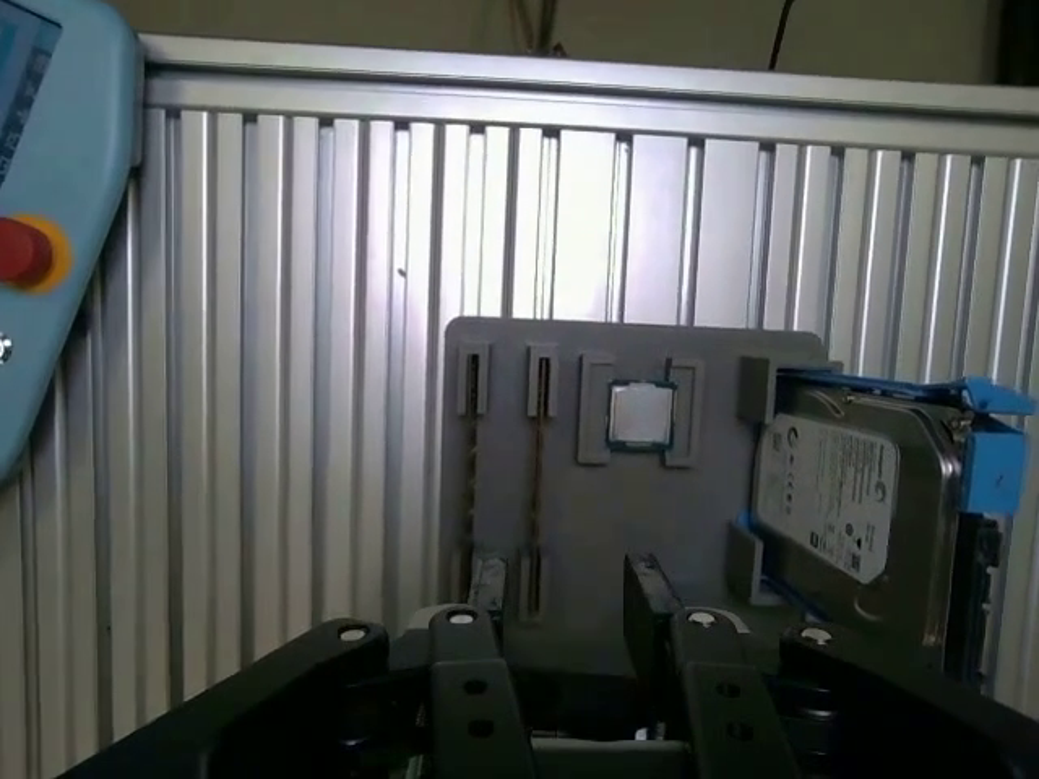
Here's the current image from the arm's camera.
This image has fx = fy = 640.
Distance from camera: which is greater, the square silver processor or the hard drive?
the square silver processor
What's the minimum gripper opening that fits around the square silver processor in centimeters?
roughly 3.3 centimetres
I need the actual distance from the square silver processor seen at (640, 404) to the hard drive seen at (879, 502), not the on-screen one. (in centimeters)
roughly 12.5 centimetres
